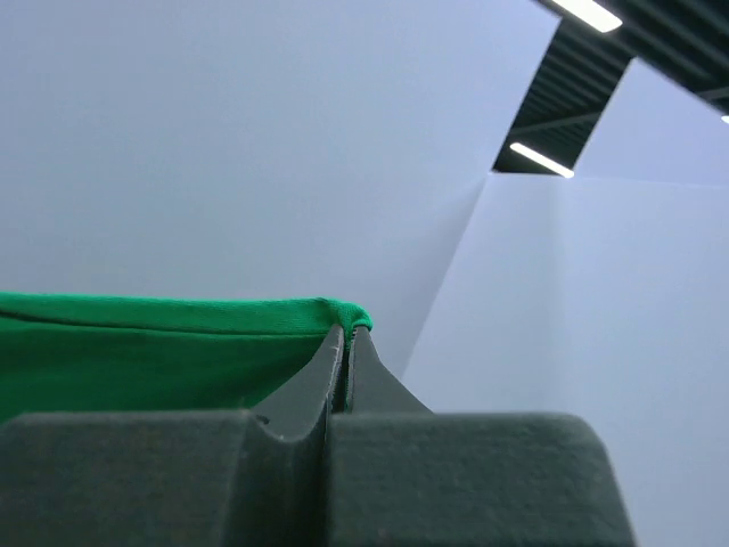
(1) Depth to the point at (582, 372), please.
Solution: Estimated at 54.8 cm.
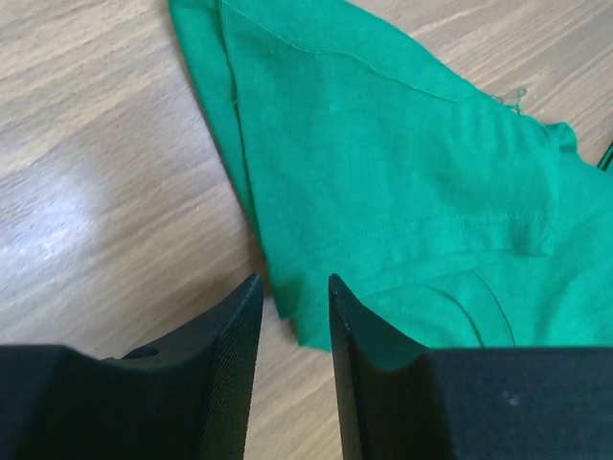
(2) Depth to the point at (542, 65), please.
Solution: Estimated at 22.2 cm.
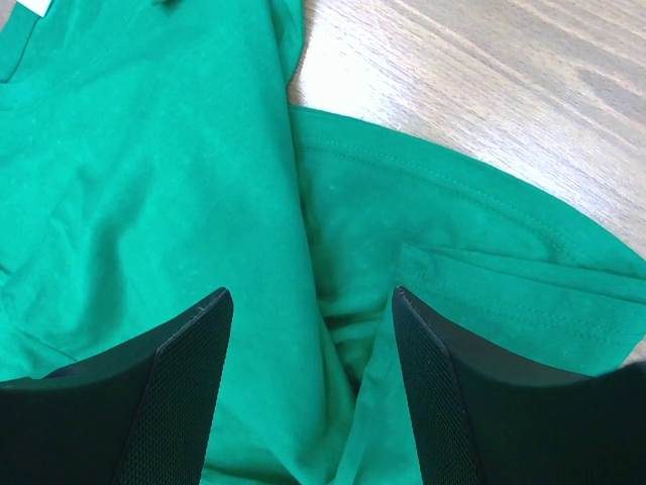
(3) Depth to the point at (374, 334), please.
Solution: Estimated at 22.0 cm.
